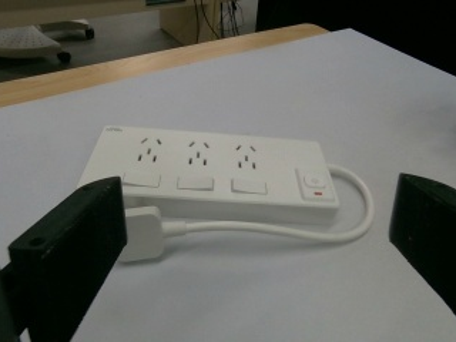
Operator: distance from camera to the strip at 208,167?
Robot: 26.9 cm
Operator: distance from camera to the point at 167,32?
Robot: 209.6 cm
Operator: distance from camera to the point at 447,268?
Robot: 7.7 cm
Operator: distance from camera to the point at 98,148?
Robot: 27.0 cm
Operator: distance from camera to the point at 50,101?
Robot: 35.4 cm
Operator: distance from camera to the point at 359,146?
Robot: 35.7 cm
